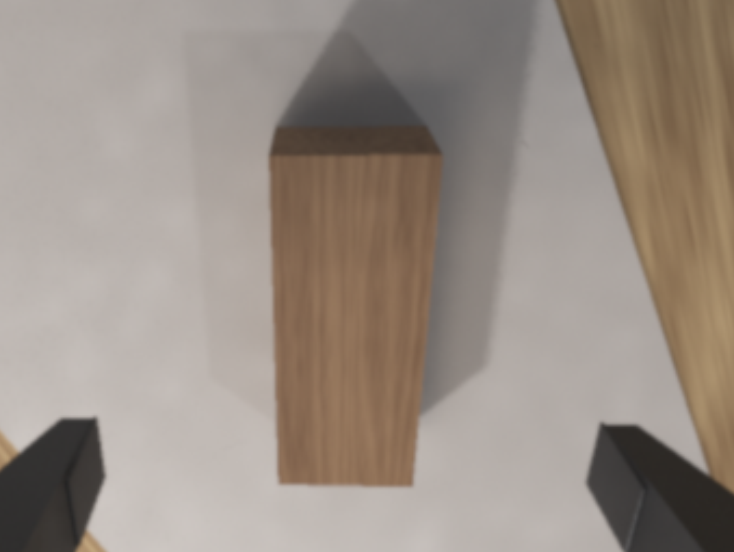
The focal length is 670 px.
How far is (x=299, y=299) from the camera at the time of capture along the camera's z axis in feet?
0.669

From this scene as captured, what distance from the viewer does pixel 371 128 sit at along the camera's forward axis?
20.9 cm

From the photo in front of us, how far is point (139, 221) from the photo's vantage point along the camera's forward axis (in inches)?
8.70

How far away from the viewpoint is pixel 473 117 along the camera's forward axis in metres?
0.214

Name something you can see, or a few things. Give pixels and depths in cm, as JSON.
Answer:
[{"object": "block", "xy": [351, 297], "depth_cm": 20.5}]

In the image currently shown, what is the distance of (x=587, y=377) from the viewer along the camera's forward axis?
262 mm

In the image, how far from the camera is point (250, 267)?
232 mm

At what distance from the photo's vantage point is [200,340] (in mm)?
244
